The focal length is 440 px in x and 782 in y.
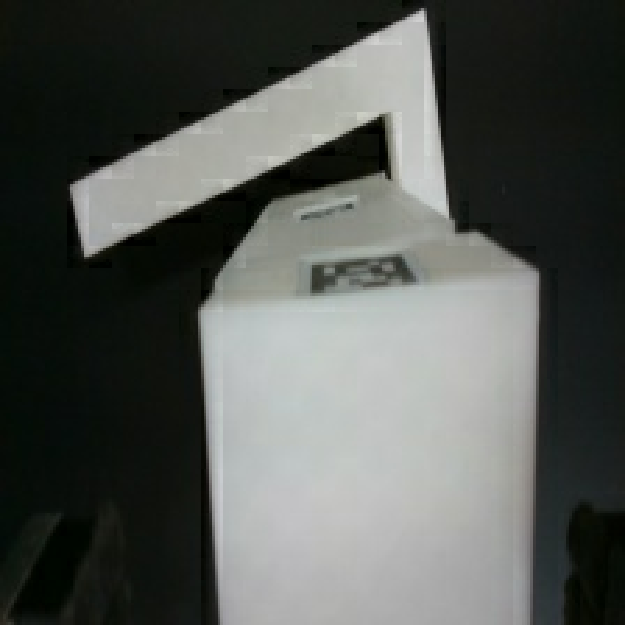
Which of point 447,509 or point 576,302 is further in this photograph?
point 576,302

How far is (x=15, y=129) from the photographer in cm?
23.2

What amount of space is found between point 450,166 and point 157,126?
0.507ft

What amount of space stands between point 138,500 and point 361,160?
0.168m

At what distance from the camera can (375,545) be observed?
0.077 meters

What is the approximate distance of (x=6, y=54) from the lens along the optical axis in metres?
0.227

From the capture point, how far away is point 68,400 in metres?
0.249

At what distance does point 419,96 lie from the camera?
20.0 cm

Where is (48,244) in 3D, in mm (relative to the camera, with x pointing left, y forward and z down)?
(145, 239, -19)

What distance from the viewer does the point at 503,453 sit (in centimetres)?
7.5

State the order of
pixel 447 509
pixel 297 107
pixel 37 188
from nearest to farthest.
1. pixel 447 509
2. pixel 297 107
3. pixel 37 188

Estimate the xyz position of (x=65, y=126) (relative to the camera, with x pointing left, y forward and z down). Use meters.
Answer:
(0.131, 0.231, -0.053)

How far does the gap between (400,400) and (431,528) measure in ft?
0.046

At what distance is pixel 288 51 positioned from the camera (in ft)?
0.743

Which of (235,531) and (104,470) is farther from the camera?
(104,470)

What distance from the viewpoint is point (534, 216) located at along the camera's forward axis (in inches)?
9.31

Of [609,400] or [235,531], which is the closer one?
[235,531]

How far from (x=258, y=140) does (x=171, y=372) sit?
9.4cm

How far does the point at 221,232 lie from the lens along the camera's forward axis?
0.237 m

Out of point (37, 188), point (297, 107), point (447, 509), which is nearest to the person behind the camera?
point (447, 509)

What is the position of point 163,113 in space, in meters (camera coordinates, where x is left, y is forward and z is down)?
(0.080, 0.230, -0.057)

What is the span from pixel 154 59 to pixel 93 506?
147mm

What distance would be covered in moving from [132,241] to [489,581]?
212 mm
